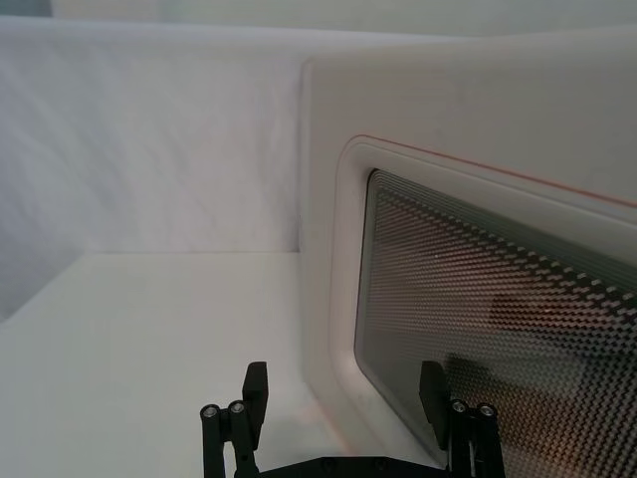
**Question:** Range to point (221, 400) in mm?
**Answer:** 305 mm.

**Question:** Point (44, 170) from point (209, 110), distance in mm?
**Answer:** 225 mm.

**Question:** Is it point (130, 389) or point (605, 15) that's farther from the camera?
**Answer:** Point (605, 15).

